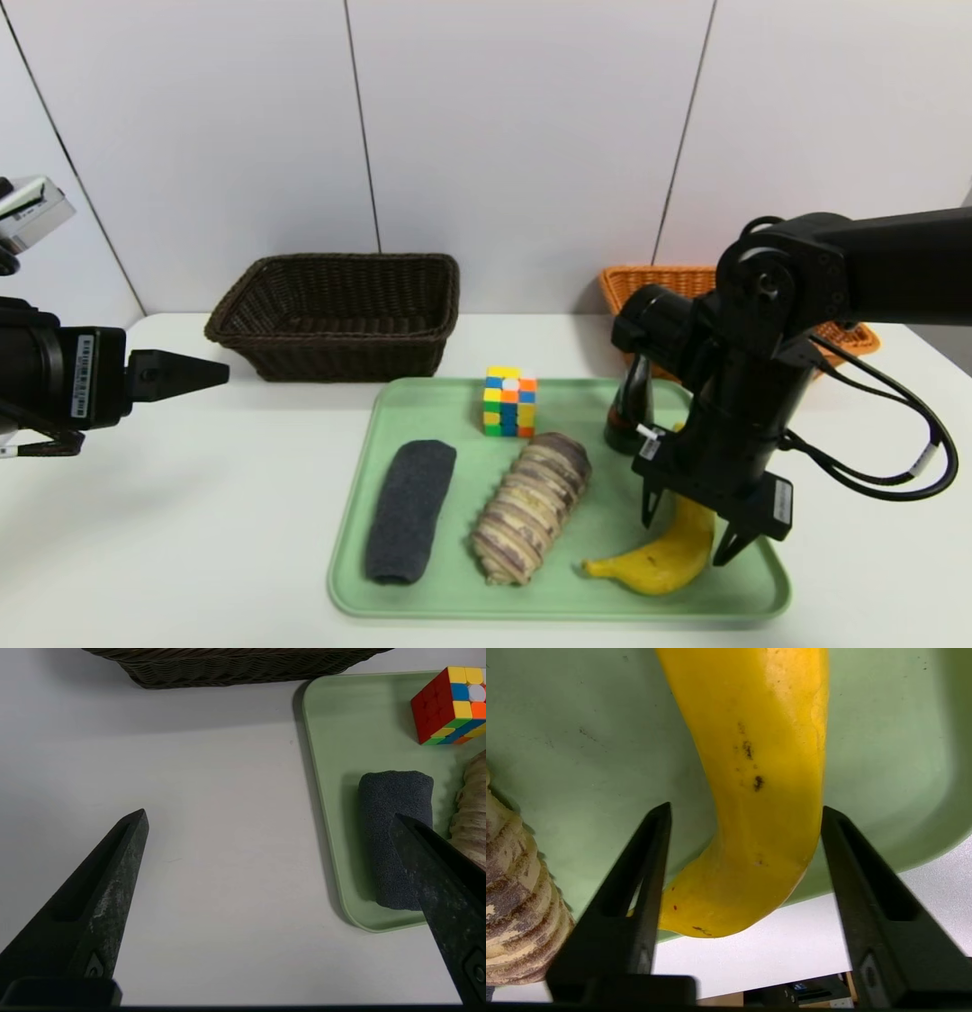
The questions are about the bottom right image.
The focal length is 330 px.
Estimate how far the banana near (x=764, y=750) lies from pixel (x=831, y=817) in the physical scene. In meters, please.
0.047 m.
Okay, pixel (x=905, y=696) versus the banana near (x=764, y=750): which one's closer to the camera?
The banana near (x=764, y=750).
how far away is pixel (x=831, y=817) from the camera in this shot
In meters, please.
0.115 m.
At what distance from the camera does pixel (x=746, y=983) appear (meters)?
0.279 m.
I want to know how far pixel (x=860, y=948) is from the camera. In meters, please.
0.090 m.
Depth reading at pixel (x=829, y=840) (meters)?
0.117 m.
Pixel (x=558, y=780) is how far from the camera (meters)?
0.124 m.
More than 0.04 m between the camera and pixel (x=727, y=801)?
Yes.
